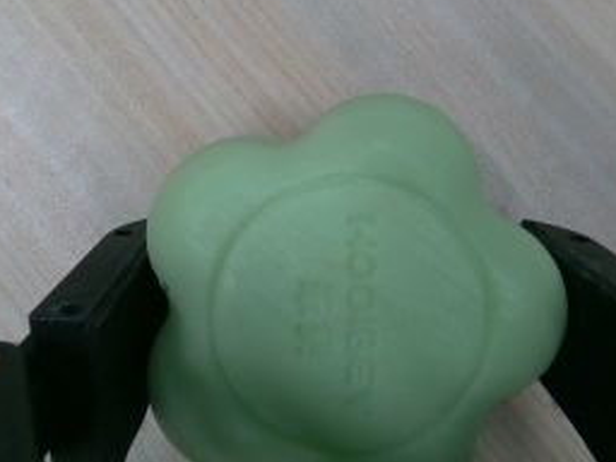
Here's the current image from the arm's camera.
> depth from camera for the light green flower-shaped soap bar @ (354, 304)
I'd estimate 67 mm.
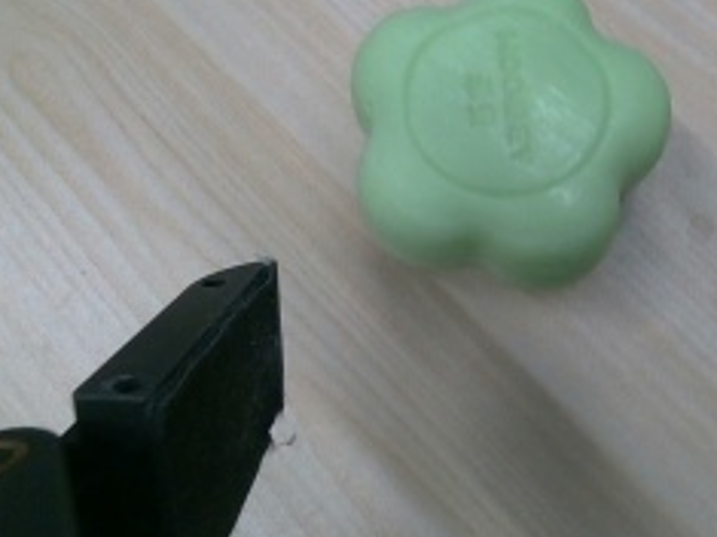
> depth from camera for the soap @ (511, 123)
I'd estimate 120 mm.
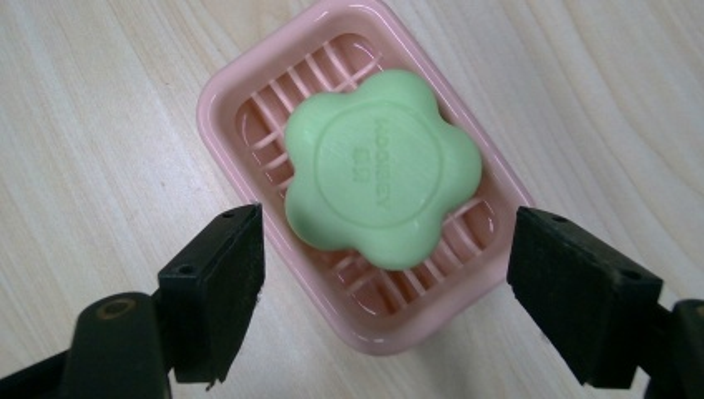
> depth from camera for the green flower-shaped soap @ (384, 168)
I'd estimate 110 mm.
